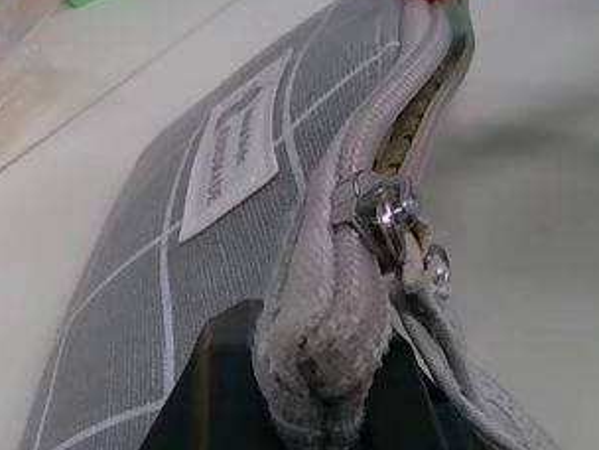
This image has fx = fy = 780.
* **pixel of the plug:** no plug in view
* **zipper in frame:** yes
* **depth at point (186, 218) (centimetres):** 15.9
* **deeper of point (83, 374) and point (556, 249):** point (556, 249)
